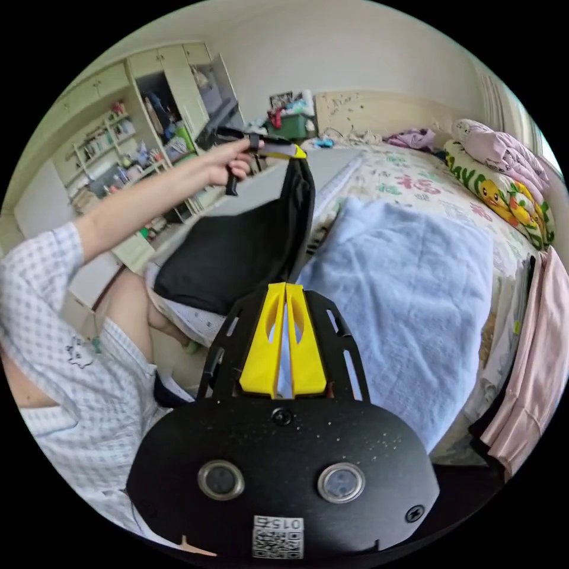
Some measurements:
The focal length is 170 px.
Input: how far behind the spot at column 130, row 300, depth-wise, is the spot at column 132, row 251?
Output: roughly 1681 mm
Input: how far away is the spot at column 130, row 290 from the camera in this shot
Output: roughly 615 mm
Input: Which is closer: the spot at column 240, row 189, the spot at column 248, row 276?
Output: the spot at column 248, row 276
